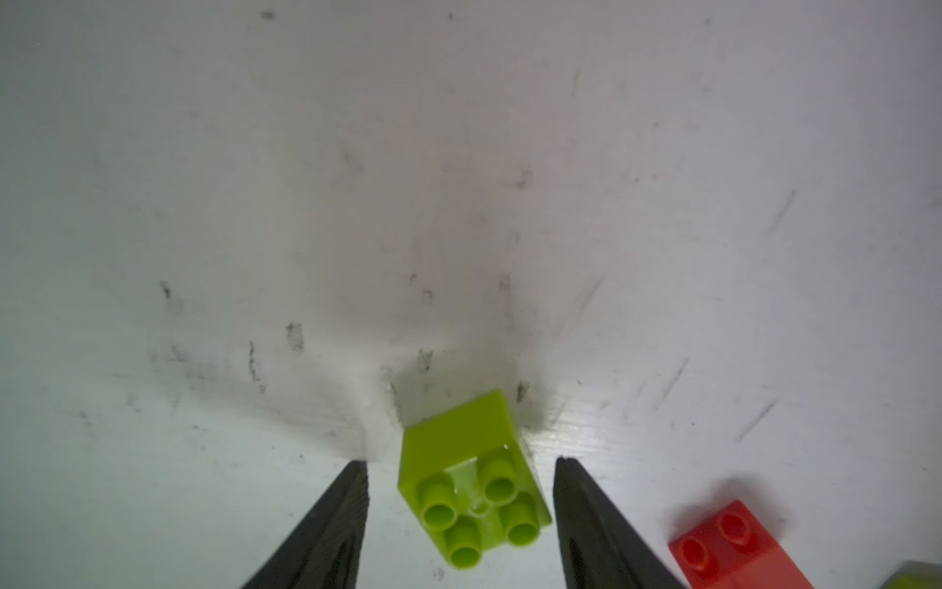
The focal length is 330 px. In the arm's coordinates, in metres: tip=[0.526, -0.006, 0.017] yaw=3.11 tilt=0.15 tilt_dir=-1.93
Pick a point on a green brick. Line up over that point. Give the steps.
Green brick: pixel (469, 489)
Going straight down, the gripper lands at: (462, 481)
Error right in the picture ≈ 0.002 m
Error up in the picture ≈ 0.007 m (as if seen from straight overhead; perspective puts the point's pixel below the landing spot)
Picture right, in the arm's axes = (cos(yaw), sin(yaw)) = (cos(3.11), sin(3.11)) = (-1.000, 0.032)
Picture up, in the arm's axes = (-sin(yaw), cos(yaw)) = (-0.032, -1.000)
Move = error right × picture right + error up × picture up = 0.002 × (-1.000, 0.032) + 0.007 × (-0.032, -1.000) = (-0.002, -0.007) m
Goal = tip + move = (0.526, -0.006) + (-0.002, -0.007) = (0.524, -0.013) m
Distance to move = √((-0.002)² + (-0.007)²) = 0.007 m
Lined up before moving (within 0.02 m)? 0.007 < 0.02, so yes
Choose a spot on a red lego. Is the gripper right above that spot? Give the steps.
Red lego: pixel (727, 555)
Going straight down, the gripper lands at: (462, 481)
Error right in the picture ≈ 0.093 m
Error up in the picture ≈ -0.041 m
Picture right, in the arm's axes = (cos(yaw), sin(yaw)) = (cos(3.11), sin(3.11)) = (-1.000, 0.032)
Picture up, in the arm's axes = (-sin(yaw), cos(yaw)) = (-0.032, -1.000)
Move = error right × picture right + error up × picture up = 0.093 × (-1.000, 0.032) + (-0.041) × (-0.032, -1.000) = (-0.092, 0.044) m
Goal = tip + move = (0.526, -0.006) + (-0.092, 0.044) = (0.434, 0.038) m
Distance to move = √((-0.092)² + 0.044²) = 0.102 m
Lined up (within 0.02 m)? 0.102 ≥ 0.02, so no
